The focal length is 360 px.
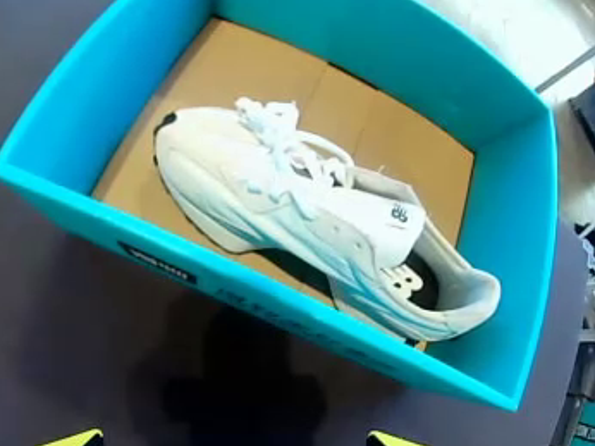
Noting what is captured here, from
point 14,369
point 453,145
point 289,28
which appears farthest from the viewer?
point 453,145

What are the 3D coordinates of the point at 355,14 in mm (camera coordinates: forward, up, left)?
(318, 210, -64)

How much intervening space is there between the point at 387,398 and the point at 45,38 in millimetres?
560

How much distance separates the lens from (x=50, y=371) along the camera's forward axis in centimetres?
24.0

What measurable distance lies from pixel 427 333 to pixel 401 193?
0.344 feet

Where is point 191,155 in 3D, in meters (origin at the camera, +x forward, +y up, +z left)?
(0.258, 0.052, 0.075)

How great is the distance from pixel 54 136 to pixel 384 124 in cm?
32.4

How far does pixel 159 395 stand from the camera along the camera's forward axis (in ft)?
0.859

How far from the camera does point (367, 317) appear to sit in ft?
0.949

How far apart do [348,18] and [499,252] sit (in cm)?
26.4

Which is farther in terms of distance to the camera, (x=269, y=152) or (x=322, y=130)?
(x=322, y=130)

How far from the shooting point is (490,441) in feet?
1.113

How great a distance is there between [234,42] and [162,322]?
30.8cm

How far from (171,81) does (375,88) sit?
0.741 ft

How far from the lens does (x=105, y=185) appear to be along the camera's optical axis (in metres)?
0.295

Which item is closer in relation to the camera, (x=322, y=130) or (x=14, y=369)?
(x=14, y=369)

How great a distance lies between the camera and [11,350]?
23.3 cm

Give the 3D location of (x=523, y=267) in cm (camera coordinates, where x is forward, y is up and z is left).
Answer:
(26.5, -2.5, -19.4)

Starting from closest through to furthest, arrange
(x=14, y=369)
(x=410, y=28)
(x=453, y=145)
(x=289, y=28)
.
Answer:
1. (x=14, y=369)
2. (x=410, y=28)
3. (x=289, y=28)
4. (x=453, y=145)

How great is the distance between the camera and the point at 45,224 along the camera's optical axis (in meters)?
0.273

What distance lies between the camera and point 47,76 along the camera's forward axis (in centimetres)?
31.3

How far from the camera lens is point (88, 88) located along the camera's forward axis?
0.212 metres

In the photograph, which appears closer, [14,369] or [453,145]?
[14,369]
